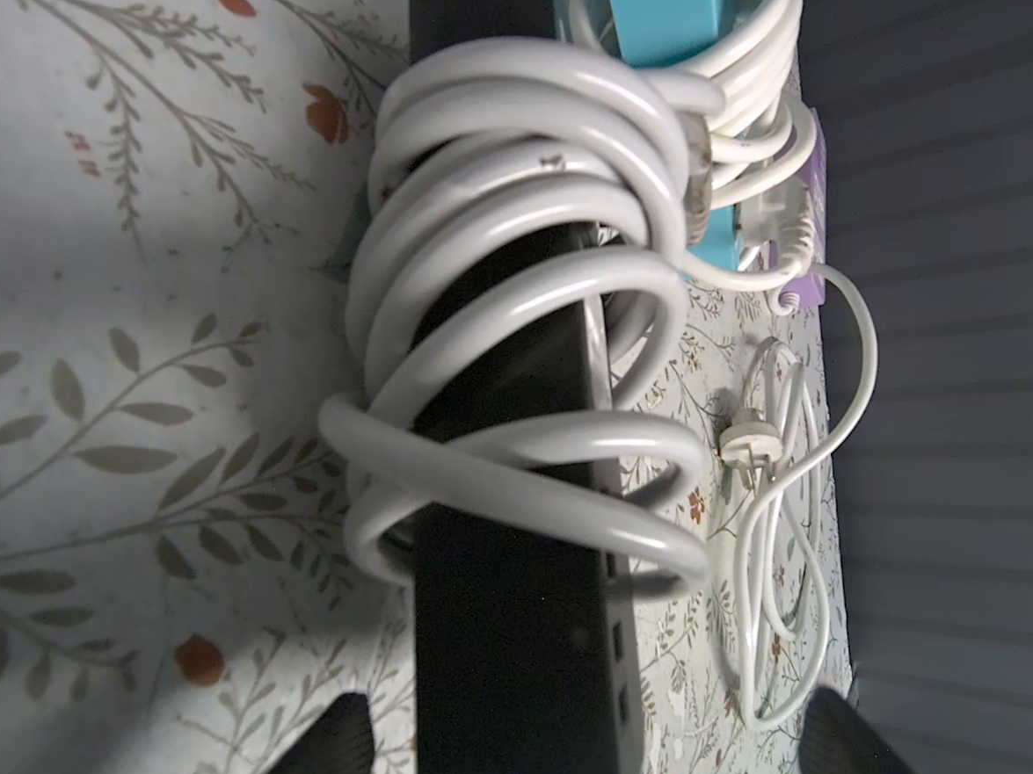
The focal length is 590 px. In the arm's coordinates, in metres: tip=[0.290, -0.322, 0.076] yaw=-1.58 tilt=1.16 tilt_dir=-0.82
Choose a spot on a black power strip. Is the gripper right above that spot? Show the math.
Black power strip: pixel (517, 680)
Going straight down, the gripper lands at: (584, 720)
Error right in the image ≈ -0.012 m
Error up in the image ≈ 0.008 m
Image right, in the arm's axes = (cos(yaw), sin(yaw)) = (cos(-1.58), sin(-1.58)) = (-0.009, -1.000)
Image up, in the arm's axes = (-sin(yaw), cos(yaw)) = (1.000, -0.009)
Move = error right * image right + error up * image up = -0.012 * (-0.009, -1.000) + 0.008 * (1.000, -0.009) = (0.008, 0.012) m
New position = tip + move = (0.290, -0.322) + (0.008, 0.012) = (0.298, -0.310) m
Length of the move = sqrt(0.008^2 + 0.012^2) = 0.014 m
Lined up (within 0.02 m)? 0.014 < 0.02, so yes
